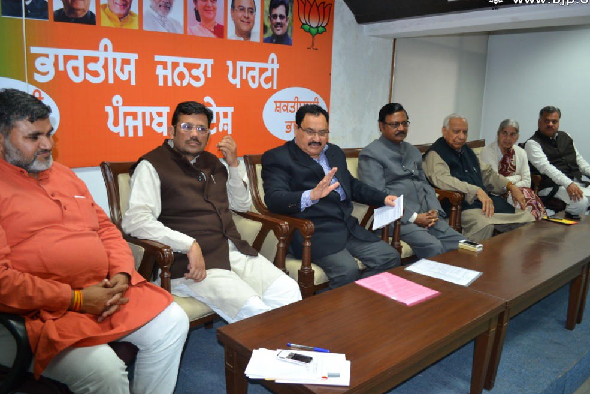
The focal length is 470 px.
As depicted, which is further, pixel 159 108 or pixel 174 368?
pixel 159 108

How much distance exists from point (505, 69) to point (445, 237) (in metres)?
3.66

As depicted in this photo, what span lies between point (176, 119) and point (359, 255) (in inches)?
49.8

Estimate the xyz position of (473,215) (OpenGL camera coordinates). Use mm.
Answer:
(1297, -135, -3395)

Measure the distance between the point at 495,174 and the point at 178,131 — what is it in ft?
8.88

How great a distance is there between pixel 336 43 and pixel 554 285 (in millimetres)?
2515

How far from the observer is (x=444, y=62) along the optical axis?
504 cm

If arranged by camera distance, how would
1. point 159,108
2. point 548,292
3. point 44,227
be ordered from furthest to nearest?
point 159,108 → point 548,292 → point 44,227

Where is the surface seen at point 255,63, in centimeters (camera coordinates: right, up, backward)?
(-28, 95, -336)

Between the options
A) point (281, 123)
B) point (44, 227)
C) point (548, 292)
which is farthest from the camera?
point (281, 123)

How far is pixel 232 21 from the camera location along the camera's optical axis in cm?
318

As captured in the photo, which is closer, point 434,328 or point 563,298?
point 434,328

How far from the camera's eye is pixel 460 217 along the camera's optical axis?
130 inches

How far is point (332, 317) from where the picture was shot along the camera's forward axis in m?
1.74

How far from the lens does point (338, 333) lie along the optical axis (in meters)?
1.63

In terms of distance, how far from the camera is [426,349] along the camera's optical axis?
1.56 m

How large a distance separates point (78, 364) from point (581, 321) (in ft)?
9.10

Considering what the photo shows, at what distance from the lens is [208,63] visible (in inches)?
122

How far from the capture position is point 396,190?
3.20 metres

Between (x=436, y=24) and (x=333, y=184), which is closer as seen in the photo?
(x=333, y=184)

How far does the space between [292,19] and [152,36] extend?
1.14 metres

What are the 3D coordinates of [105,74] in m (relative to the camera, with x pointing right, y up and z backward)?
(-1.09, 0.70, -2.70)

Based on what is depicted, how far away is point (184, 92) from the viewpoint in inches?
120
